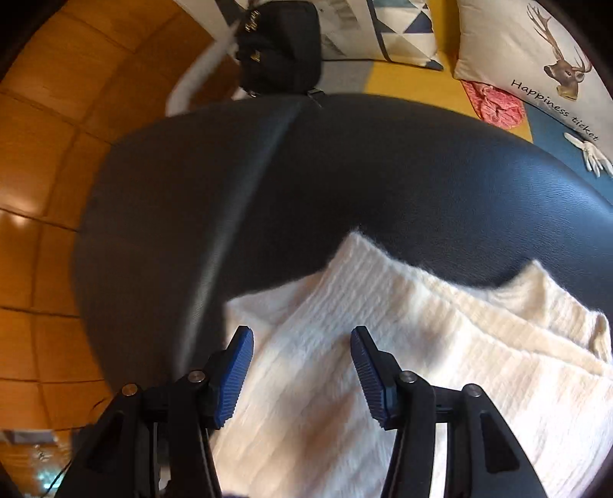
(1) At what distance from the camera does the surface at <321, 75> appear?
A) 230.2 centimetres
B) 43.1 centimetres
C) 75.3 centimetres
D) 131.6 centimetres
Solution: B
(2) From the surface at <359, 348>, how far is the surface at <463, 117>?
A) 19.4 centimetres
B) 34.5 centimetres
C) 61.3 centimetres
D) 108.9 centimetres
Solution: A
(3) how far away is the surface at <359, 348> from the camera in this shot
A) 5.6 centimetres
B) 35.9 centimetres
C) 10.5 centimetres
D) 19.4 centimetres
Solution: C
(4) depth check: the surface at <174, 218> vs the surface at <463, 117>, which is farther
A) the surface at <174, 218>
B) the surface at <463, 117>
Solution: A
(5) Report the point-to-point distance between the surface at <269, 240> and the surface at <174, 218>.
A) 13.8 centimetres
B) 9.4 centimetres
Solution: A
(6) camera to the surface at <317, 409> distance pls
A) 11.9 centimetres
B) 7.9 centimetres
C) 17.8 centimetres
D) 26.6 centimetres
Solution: A
